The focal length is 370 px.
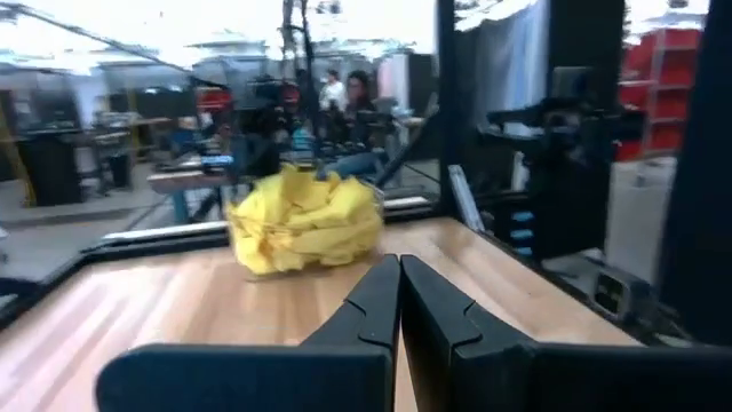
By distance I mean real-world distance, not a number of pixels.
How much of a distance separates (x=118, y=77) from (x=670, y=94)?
5647 millimetres

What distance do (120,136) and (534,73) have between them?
171.90 inches

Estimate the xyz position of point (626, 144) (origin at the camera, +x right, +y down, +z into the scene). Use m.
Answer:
(0.499, -0.125, 0.711)

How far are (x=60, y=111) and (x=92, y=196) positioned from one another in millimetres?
997

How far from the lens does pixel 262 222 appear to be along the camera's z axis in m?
0.562

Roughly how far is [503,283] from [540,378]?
520 millimetres

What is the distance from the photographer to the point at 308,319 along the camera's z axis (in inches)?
18.22

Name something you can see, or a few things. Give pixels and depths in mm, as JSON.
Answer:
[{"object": "yellow towels", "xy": [302, 222], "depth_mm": 565}]

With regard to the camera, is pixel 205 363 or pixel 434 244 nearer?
pixel 205 363

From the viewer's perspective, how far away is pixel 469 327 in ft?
0.209

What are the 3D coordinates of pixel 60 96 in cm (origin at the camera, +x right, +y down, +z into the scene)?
(-342.1, -124.8, 405.9)

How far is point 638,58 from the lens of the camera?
10.691 ft

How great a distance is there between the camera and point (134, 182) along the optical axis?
4.396 metres

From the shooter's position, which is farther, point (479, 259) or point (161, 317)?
point (479, 259)

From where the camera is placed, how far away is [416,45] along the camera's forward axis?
3806 millimetres

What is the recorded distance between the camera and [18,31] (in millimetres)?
3697

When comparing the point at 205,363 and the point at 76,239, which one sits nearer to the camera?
the point at 205,363

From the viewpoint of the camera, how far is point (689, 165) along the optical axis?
1.081 meters
